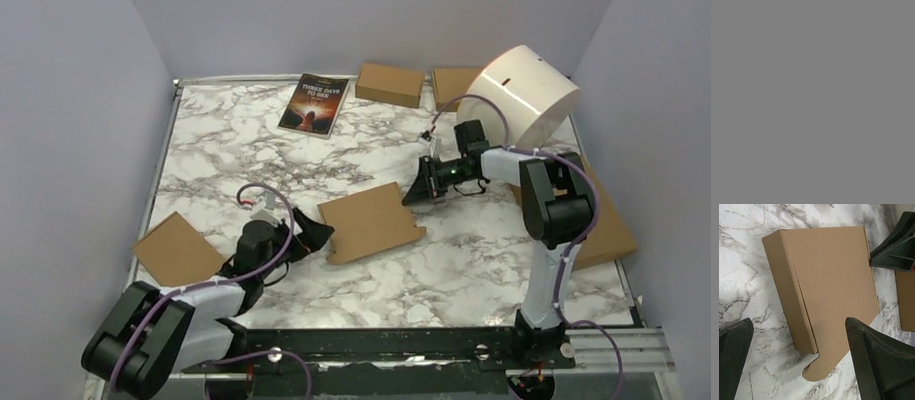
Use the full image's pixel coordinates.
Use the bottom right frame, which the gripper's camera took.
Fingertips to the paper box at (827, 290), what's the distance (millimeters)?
64 mm
